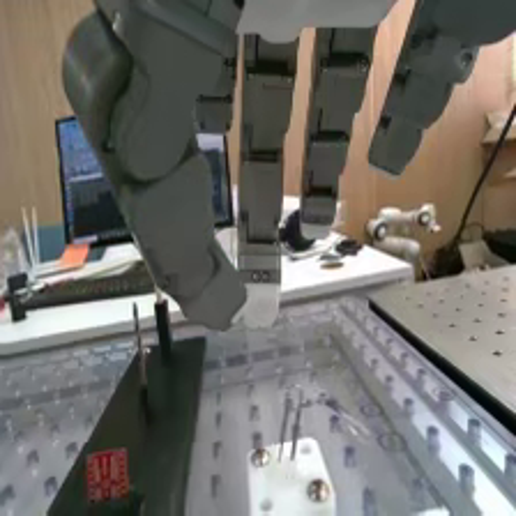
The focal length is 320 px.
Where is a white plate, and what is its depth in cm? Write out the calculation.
Position in the image: (289, 477)
Opposite edges: (250, 480), (328, 476)
Apparent span = sqrt((328 - 250)**2 + (480 - 476)**2) = 78 px
Actual span ~ 3.9 cm
Depth = focal length * actual span / apparent span = 320 * 3.9 / 78 = 16.0 cm
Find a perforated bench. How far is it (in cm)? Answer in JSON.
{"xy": [236, 397], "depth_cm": 23.4}
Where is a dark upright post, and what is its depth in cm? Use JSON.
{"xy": [164, 323], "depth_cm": 28.4}
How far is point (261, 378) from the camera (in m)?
0.252
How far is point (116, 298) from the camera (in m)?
0.783
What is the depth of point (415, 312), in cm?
32.7
